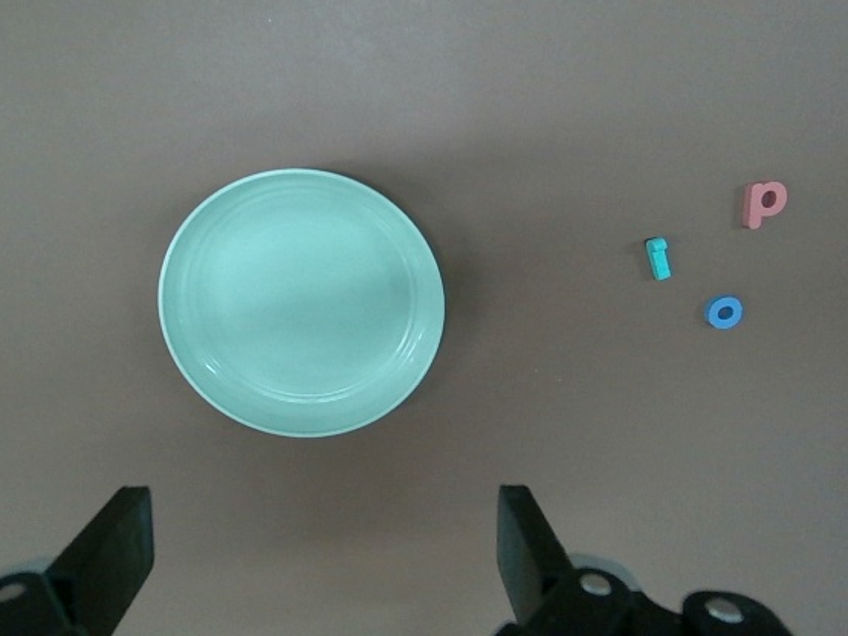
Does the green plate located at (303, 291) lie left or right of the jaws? left
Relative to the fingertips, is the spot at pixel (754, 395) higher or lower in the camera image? higher
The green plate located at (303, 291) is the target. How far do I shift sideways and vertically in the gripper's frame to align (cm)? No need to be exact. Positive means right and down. [-3, -3]
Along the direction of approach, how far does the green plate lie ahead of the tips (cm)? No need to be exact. 27
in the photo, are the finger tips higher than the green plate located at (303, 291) no
